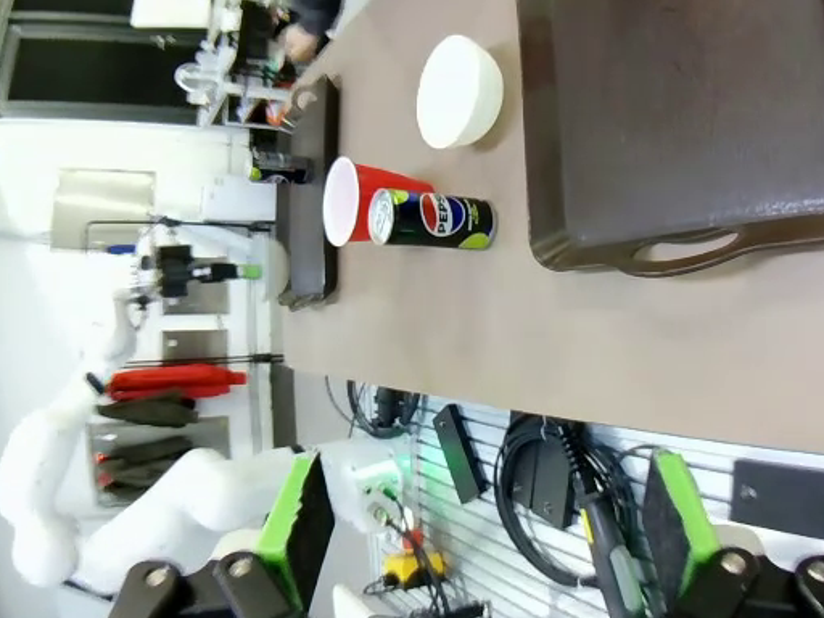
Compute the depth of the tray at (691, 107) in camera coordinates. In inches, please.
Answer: 14.7
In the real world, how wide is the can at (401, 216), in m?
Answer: 0.048
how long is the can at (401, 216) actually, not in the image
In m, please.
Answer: 0.125
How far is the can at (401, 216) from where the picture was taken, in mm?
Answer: 507
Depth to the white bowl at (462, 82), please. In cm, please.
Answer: 53.0
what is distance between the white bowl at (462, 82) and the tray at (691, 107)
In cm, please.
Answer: 23.8
